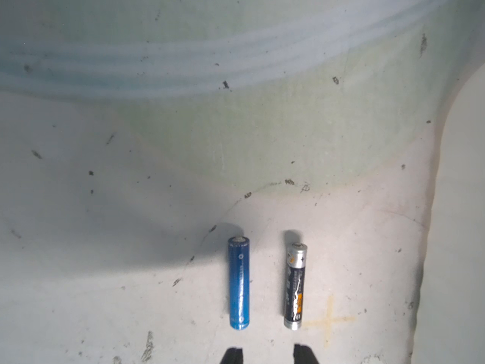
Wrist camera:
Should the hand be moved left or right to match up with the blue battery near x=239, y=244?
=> left
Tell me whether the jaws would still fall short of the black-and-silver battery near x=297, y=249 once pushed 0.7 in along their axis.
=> yes
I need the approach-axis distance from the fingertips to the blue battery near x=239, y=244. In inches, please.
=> 1.4
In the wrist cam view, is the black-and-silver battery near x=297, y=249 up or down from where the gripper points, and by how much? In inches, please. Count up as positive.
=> 0.5
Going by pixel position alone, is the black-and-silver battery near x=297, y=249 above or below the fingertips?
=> above
